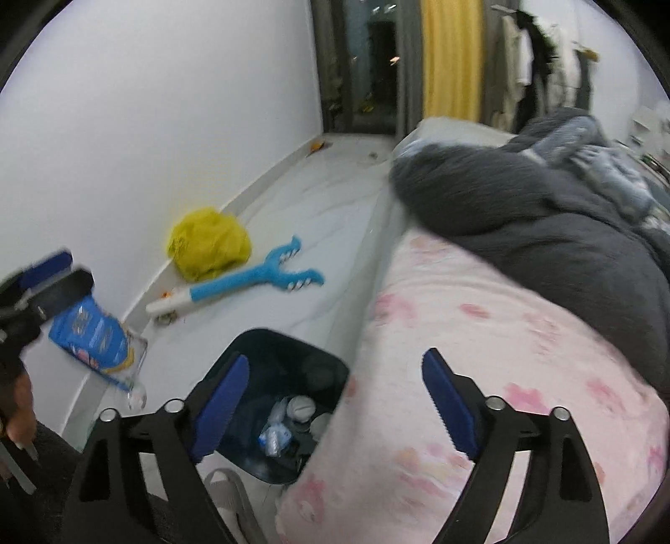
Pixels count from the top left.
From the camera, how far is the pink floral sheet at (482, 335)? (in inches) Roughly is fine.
8 in
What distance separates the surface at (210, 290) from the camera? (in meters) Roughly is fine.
0.81 m
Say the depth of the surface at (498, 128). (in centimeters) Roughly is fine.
123 cm
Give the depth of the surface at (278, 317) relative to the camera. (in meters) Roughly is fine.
0.80 m
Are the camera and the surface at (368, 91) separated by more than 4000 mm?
Nope
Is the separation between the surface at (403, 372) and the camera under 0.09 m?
Nope
